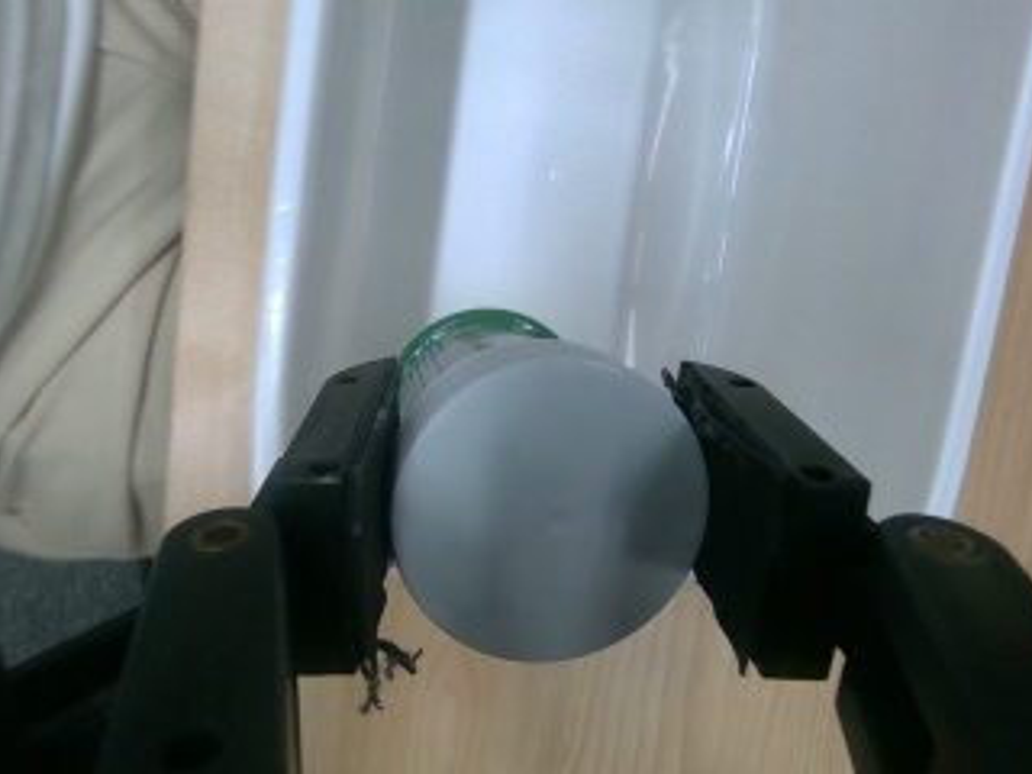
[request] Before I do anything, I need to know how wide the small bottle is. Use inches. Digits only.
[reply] 1.5
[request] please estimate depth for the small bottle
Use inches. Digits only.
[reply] 3.3
